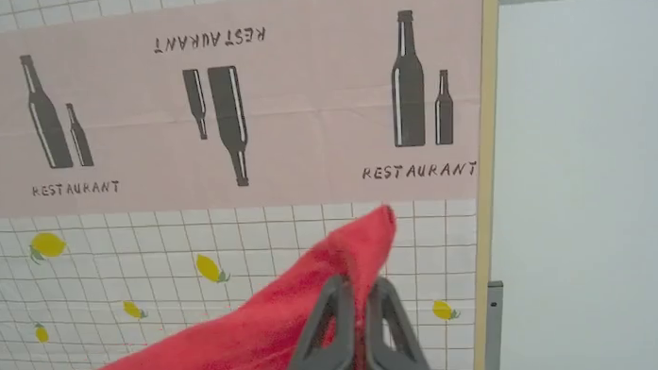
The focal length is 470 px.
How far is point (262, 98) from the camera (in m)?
0.694
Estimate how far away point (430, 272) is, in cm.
77.0
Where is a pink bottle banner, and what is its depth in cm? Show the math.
Pixel: (291, 99)
Endpoints: (133, 15), (141, 209)
Apparent size = √((141 - 133)² + (209 - 15)²) = 194 px
Physical size ≈ 30.0 cm
Depth = focal length × physical size / apparent size = 470 × 30.0 / 194 = 72.7 cm
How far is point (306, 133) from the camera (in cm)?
70.7
